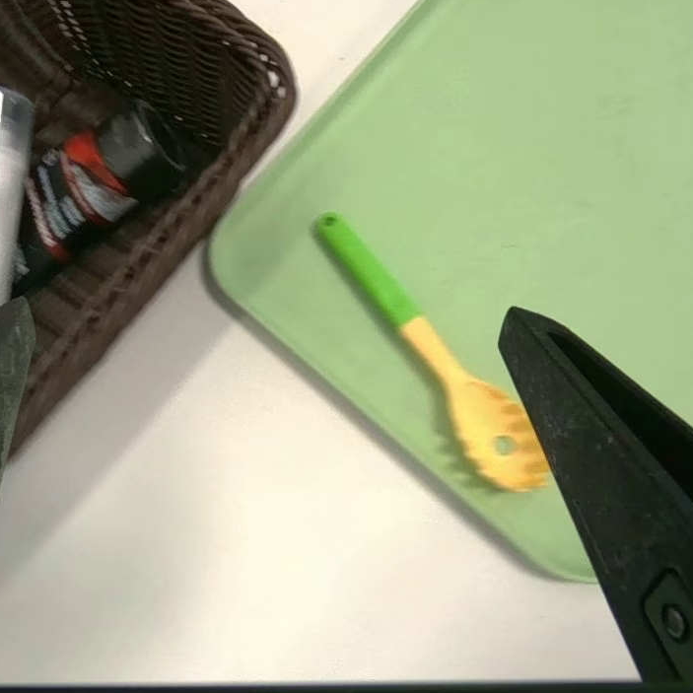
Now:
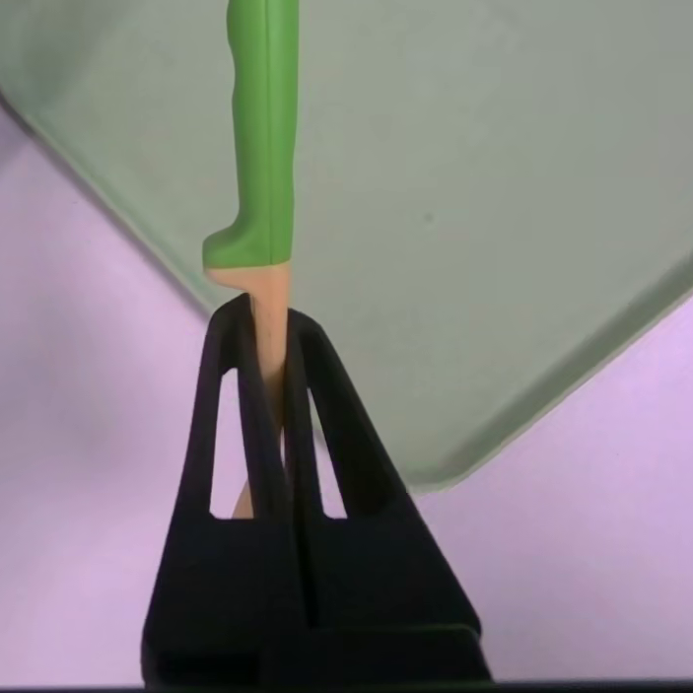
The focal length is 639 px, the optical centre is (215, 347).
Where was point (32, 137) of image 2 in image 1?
[239, 318]
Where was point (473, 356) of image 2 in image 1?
hidden
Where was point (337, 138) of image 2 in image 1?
[477, 297]
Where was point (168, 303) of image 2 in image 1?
[355, 434]
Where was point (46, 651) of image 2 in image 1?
out of view
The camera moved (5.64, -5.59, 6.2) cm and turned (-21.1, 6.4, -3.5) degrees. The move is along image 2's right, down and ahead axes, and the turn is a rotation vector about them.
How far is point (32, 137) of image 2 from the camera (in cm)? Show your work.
Same point in image 1: (239, 318)
Lens distortion: small
Corrected for the turn = (239, 318) rotated by (21.1, -6.4, 3.5) degrees = (175, 66)
Disparity in x = 175 − 32 = 143 px
Pixels from centre = 175 − 215 = -40 px
Depth = (focal length × move right − pixels from centre × move ahead) ÷ disparity = (639 × 5.64 − (-40) × 6.2) ÷ 143 = (3603.96 − (-248)) ÷ 143 = 3851.96 ÷ 143 = 26.9 cm
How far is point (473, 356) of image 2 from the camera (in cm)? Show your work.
Same point in image 1: hidden, so can't triangulate
Depth ≈ 25.6 cm
